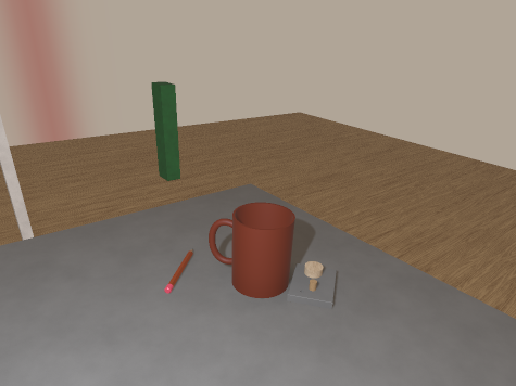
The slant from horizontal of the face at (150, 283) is 0 degrees.
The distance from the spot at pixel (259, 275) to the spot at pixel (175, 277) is 12.6 centimeters.
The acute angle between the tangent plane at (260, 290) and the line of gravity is 0 degrees.
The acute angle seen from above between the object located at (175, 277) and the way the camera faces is 8 degrees.
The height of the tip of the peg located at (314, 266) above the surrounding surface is 1.2 centimeters.
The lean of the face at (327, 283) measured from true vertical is 90 degrees.
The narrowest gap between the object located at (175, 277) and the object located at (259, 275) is 5.2 centimeters.
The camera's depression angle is 23 degrees.
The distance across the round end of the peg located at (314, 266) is 2.7 centimeters.
